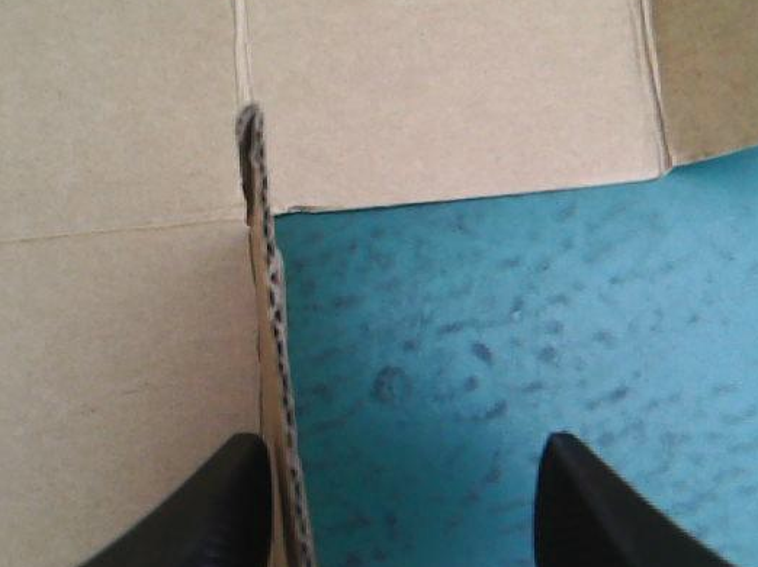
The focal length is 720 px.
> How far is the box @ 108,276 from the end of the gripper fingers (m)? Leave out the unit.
0.101
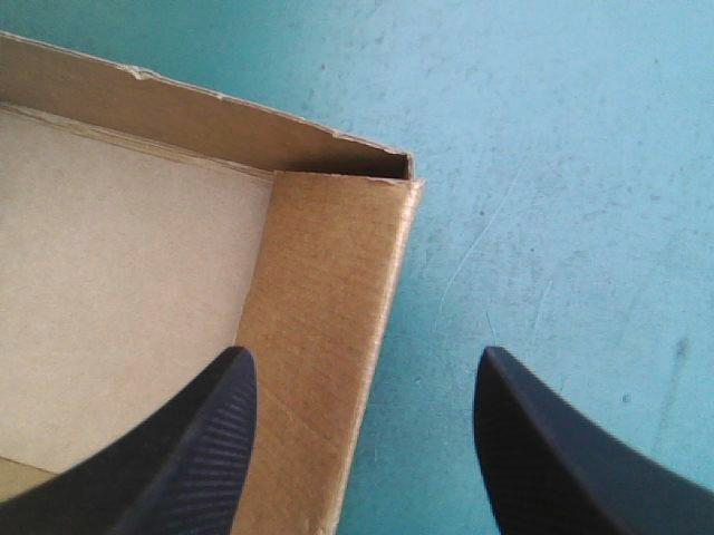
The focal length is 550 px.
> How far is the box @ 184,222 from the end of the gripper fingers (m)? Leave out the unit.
0.197
